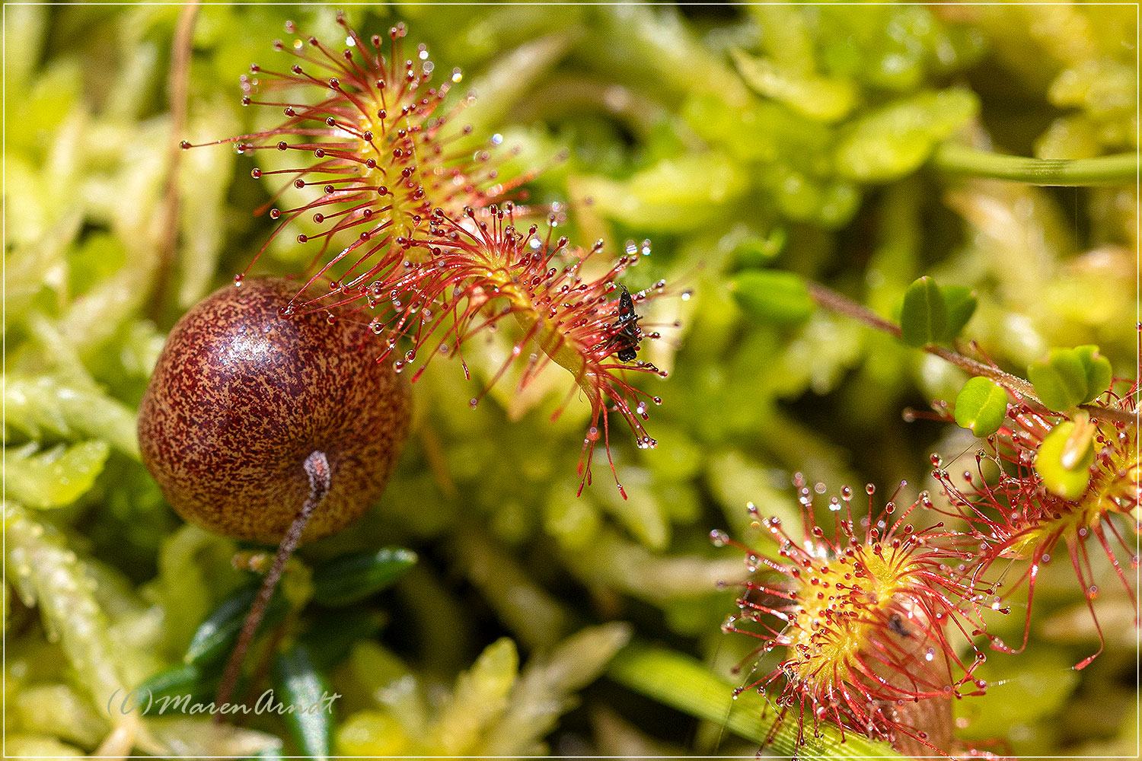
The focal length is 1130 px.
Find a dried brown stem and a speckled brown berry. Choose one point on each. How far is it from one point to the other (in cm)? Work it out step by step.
Dried brown stem: pixel (275, 574), depth ≈ 4.6 cm
Speckled brown berry: pixel (269, 414), depth ≈ 4.4 cm
Gap in the image plane ≈ 0.7 cm
Depth gap = 4.6 - 4.4 = 0.2 cm
Straight-line distance = sqrt(gap in the image plane^2 + depth gap^2) = sqrt(0.7^2 + 0.2^2) = 0.7 cm
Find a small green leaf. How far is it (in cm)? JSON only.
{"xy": [360, 574], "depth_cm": 5.1}
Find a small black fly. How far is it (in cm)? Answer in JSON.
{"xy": [627, 328], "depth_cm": 4.3}
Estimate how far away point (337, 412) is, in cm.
4.5
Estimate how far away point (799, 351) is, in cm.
6.0
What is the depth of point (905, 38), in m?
0.058
